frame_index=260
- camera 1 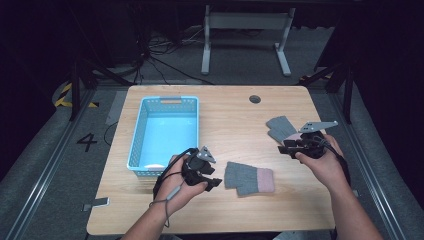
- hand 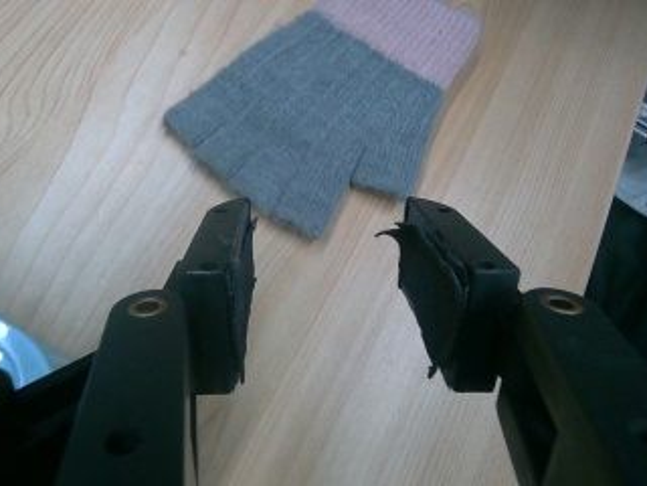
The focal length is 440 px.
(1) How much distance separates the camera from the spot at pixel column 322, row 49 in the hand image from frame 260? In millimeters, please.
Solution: 236 millimetres
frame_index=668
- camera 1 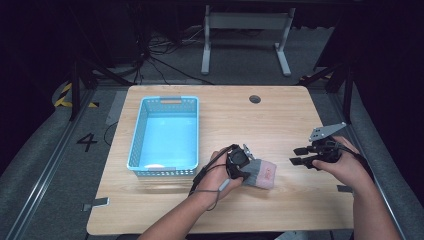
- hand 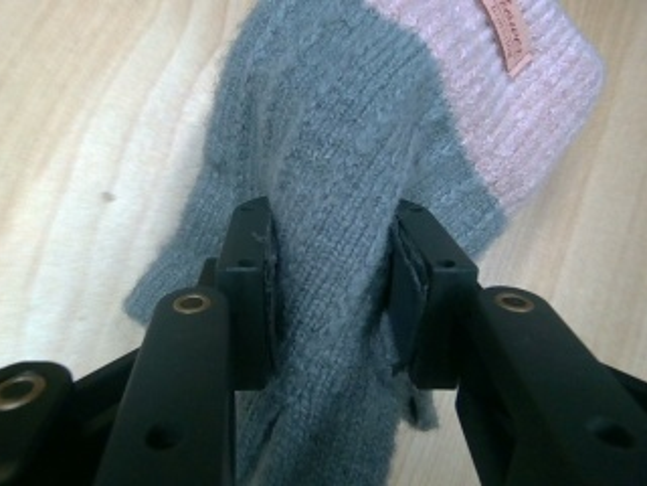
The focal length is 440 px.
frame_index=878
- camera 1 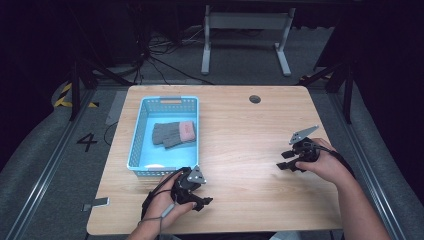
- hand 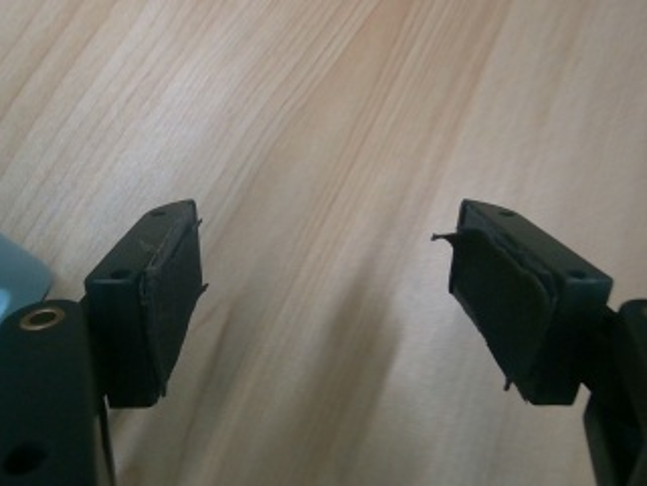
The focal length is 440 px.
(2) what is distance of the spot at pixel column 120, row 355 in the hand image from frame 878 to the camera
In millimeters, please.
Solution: 72 millimetres
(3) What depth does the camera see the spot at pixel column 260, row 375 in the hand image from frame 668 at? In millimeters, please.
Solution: 81 millimetres
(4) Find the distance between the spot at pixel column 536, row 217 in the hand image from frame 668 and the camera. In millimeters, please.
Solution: 158 millimetres
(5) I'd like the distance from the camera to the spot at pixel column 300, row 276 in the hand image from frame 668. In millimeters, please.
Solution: 92 millimetres
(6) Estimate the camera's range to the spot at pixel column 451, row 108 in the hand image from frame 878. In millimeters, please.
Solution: 153 millimetres
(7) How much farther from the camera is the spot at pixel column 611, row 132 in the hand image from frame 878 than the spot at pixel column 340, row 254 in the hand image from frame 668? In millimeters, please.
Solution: 69 millimetres
